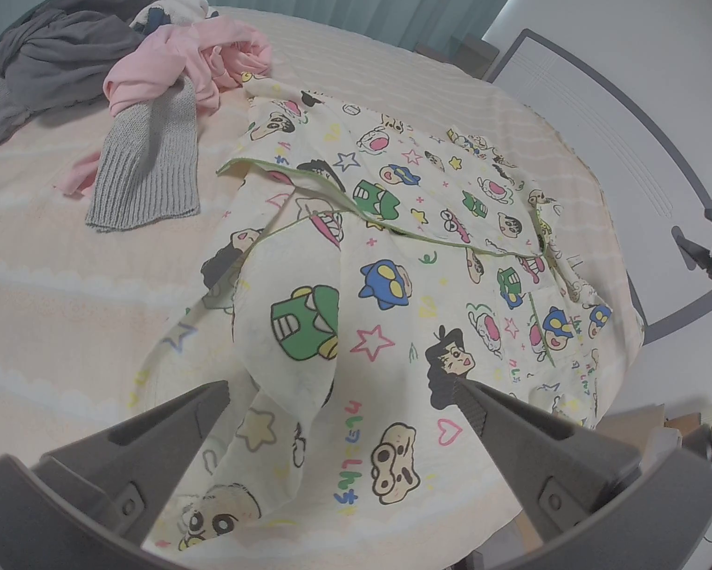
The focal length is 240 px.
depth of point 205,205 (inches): 6.4
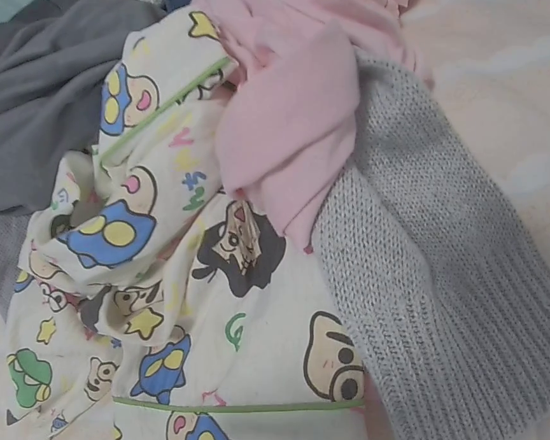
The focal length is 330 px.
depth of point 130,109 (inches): 6.5
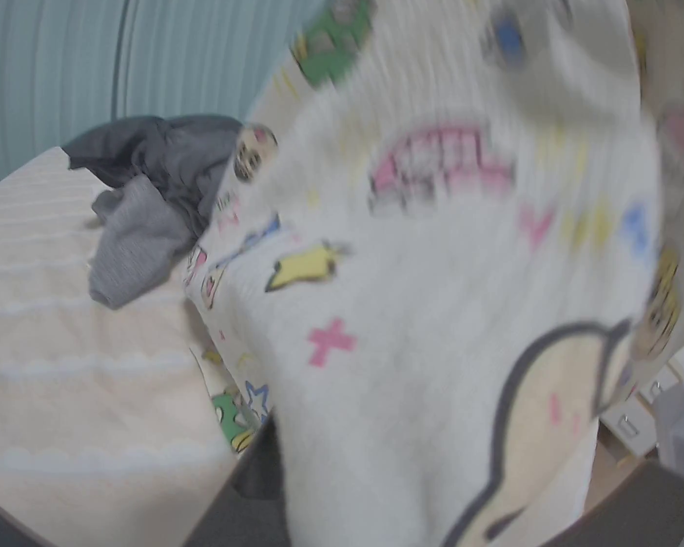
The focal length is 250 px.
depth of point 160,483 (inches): 3.8
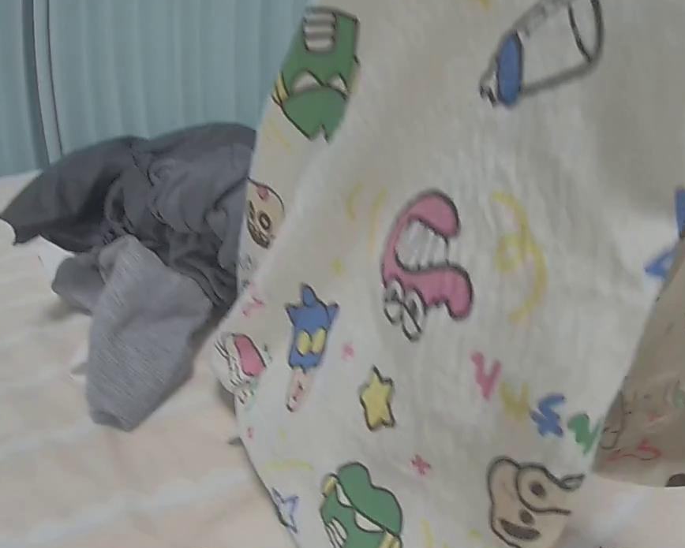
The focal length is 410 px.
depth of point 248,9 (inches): 51.4
